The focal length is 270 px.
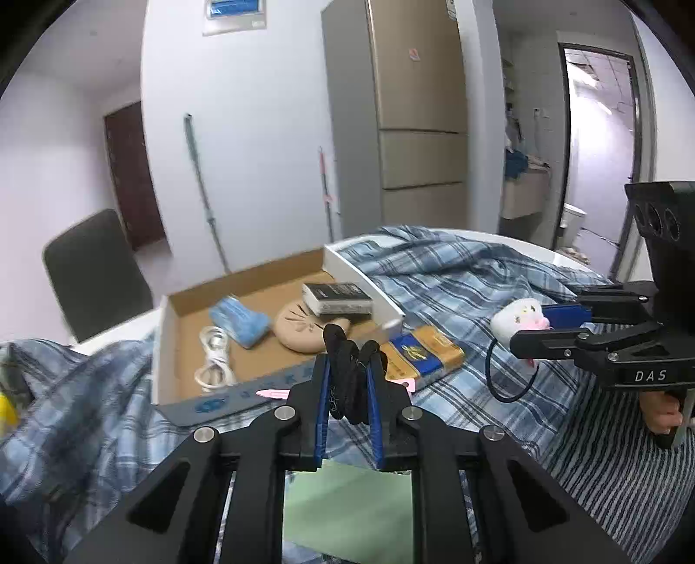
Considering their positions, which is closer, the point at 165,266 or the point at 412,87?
the point at 412,87

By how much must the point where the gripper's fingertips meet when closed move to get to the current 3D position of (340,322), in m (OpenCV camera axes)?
(-0.007, -0.003, 0.152)

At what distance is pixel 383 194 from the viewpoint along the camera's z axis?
1.051m

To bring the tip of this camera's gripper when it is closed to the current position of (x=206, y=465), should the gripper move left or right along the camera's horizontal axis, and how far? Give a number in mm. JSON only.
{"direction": "left", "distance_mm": 38}

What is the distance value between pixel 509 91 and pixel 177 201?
112.09 inches

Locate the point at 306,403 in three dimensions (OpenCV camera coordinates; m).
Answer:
(-0.014, 0.039, 0.088)

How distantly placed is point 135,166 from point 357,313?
13.336 ft

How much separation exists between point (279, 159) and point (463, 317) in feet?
4.181

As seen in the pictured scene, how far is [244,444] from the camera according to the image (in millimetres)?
69

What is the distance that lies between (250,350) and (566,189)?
2675 mm

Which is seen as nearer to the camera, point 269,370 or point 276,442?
point 276,442

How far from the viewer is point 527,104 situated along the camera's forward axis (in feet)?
5.128

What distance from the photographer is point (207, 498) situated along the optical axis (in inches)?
1.84

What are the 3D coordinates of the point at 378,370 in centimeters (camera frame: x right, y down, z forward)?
(1.3, 3.3, 10.7)

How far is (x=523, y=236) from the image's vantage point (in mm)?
2231

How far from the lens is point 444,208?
1210mm

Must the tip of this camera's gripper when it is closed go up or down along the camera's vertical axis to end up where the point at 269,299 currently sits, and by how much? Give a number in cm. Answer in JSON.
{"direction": "up", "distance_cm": 2.5}

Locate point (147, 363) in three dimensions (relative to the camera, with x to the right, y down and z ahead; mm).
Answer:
(-218, 77, 223)

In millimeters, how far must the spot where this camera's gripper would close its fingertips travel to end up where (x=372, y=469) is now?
99

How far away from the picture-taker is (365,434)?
0.188 meters

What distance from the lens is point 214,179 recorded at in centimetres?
111.8

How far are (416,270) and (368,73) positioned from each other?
936 mm

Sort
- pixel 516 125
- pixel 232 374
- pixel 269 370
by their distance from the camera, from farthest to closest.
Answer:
pixel 516 125, pixel 269 370, pixel 232 374

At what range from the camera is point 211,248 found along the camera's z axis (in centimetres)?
126.5

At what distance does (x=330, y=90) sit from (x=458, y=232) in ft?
3.714

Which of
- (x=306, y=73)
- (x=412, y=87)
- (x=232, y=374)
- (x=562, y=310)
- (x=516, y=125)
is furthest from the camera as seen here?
(x=516, y=125)

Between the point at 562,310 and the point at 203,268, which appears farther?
the point at 203,268
